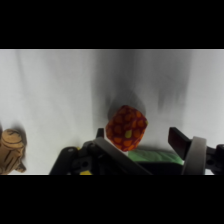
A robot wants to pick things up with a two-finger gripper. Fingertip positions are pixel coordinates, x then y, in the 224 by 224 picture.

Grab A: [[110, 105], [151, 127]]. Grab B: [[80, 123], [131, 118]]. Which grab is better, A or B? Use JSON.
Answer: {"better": "A", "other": "finger_hits_object"}

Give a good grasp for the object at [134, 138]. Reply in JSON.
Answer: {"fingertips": [[106, 111], [146, 136]]}

